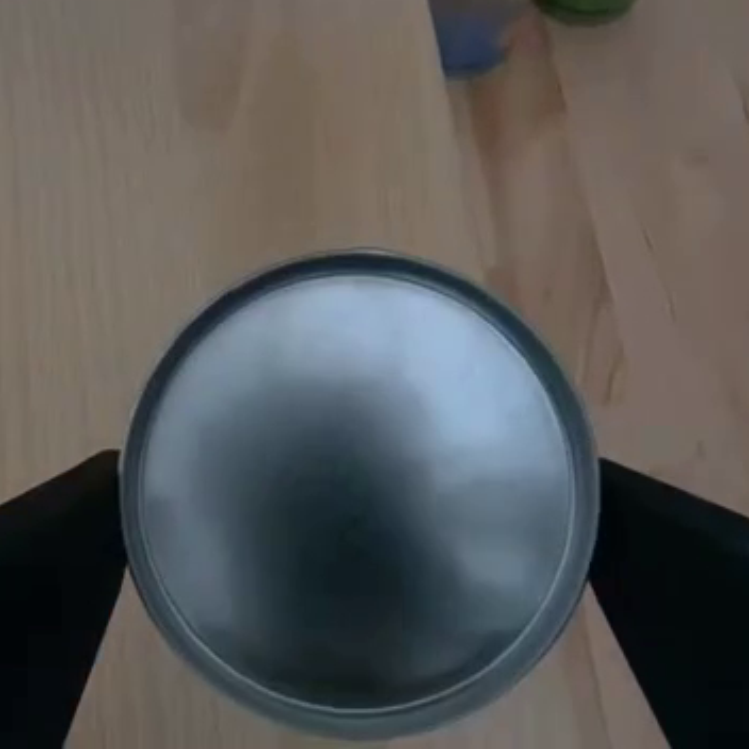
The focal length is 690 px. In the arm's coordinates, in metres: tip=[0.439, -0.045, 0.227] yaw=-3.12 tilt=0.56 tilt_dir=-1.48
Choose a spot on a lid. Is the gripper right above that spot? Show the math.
Lid: pixel (358, 462)
Where the gripper would land: (368, 492)
Error right in the image: about -0.002 m
Error up in the image: about 0.004 m
Image right, in the arm's axes = (cos(yaw), sin(yaw)) = (cos(-3.12), sin(-3.12)) = (-1.000, -0.022)
Image up, in the arm's axes = (-sin(yaw), cos(yaw)) = (0.022, -1.000)
Move = error right * image right + error up * image up = -0.002 * (-1.000, -0.022) + 0.004 * (0.022, -1.000) = (0.002, -0.004) m
Target = tip + move = (0.439, -0.045) + (0.002, -0.004) = (0.441, -0.049) m
Length of the move = sqrt(0.002^2 + (-0.004)^2) = 0.004 m
Lined up (within 0.02 m)? 0.004 < 0.02, so yes
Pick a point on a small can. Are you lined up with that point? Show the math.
Small can: pixel (467, 24)
Where the gripper would land: (368, 492)
Error right in the image: about 0.060 m
Error up in the image: about 0.227 m
Image right, in the arm's axes = (cos(yaw), sin(yaw)) = (cos(-3.12), sin(-3.12)) = (-1.000, -0.022)
Image up, in the arm's axes = (-sin(yaw), cos(yaw)) = (0.022, -1.000)
Move = error right * image right + error up * image up = 0.060 * (-1.000, -0.022) + 0.227 * (0.022, -1.000) = (-0.055, -0.228) m
Target = tip + move = (0.439, -0.045) + (-0.055, -0.228) = (0.384, -0.273) m
Length of the move = sqrt((-0.055)^2 + (-0.228)^2) = 0.235 m
Lined up (within 0.02 m)? 0.235 >= 0.02, so no
